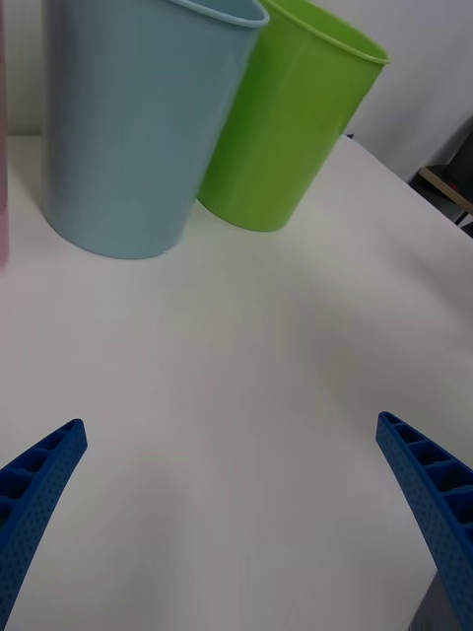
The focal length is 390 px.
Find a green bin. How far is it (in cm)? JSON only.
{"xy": [305, 77], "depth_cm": 36.6}
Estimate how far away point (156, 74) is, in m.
0.258
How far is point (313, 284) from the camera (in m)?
0.487
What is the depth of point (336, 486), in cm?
30.9
